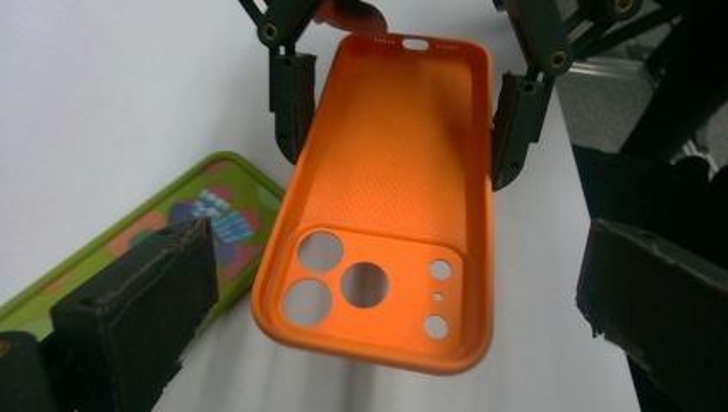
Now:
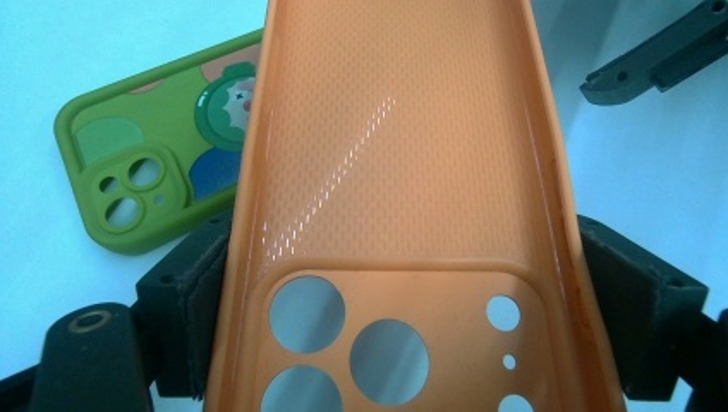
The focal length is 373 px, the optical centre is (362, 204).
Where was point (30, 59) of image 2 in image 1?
out of view
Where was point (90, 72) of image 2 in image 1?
out of view
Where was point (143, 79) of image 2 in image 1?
[53, 277]
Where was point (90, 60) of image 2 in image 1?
out of view
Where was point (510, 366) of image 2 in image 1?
moved
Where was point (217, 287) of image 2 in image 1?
on the gripper
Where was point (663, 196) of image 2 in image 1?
[508, 219]
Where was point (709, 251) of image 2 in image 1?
[552, 249]
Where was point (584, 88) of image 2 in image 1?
moved
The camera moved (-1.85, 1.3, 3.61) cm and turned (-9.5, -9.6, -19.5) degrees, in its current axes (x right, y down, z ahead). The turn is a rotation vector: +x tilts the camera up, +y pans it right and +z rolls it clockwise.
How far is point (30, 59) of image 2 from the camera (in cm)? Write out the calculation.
Match in image 1: out of view, so can't triangulate
Depth by eye ≈ 17.8 cm
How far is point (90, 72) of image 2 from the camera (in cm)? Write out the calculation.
Match in image 1: out of view, so can't triangulate
Depth by eye ≈ 17.7 cm
